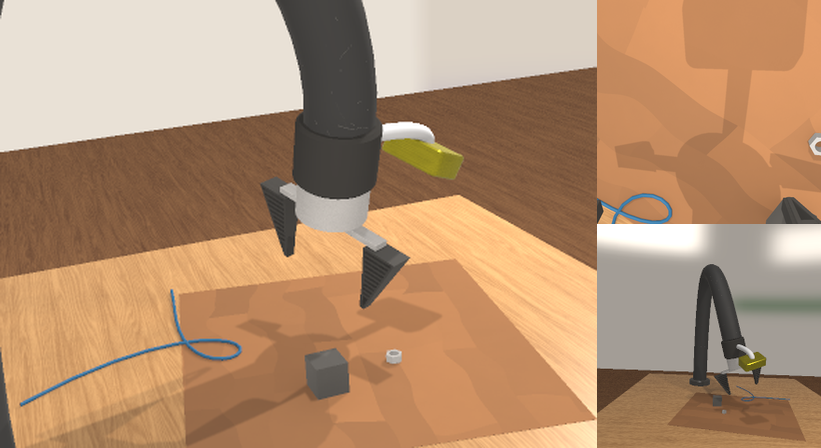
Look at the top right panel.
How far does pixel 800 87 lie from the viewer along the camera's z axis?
14.6cm

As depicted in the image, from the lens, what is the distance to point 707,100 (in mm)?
166

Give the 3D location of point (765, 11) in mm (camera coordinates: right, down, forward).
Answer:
(33, -59, 135)

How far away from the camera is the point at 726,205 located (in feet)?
0.651

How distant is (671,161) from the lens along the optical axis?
0.195 metres

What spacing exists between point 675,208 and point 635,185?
0.042 metres

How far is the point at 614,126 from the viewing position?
0.646 ft

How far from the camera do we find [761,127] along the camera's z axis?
0.163m

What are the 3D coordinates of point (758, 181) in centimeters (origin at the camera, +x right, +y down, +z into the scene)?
(3.8, 5.4, 18.1)

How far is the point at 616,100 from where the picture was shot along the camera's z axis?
18.6cm

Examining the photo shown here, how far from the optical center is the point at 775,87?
0.492ft

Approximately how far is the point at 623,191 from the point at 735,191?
0.357 ft

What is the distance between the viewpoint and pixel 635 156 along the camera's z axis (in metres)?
0.203

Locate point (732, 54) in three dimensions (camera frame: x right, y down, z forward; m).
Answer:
(0.015, -0.037, 0.149)
